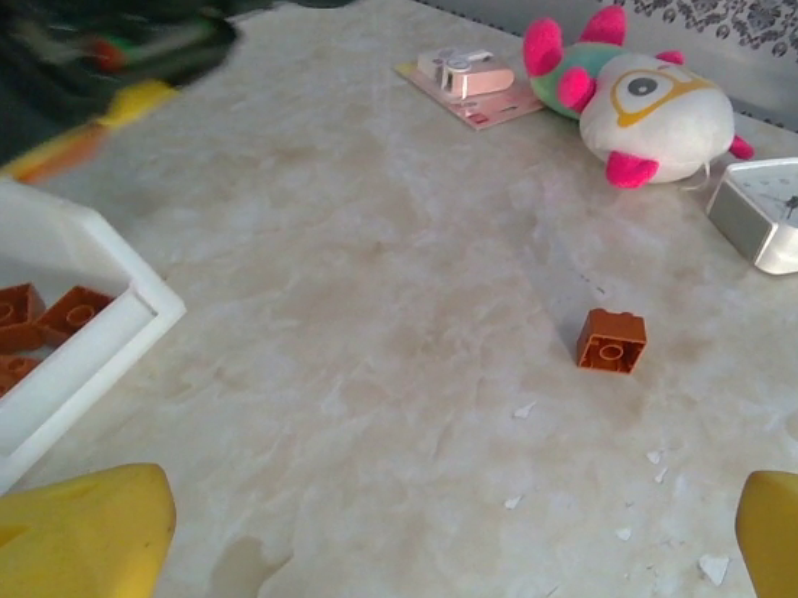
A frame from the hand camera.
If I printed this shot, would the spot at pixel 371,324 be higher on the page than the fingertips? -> Yes.
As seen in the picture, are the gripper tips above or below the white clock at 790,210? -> Below.
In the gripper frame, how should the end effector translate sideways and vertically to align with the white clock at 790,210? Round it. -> Right: 0.24 m, down: 0.05 m.
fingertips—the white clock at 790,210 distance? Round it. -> About 0.41 m.
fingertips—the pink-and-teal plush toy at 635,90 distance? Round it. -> About 0.41 m.
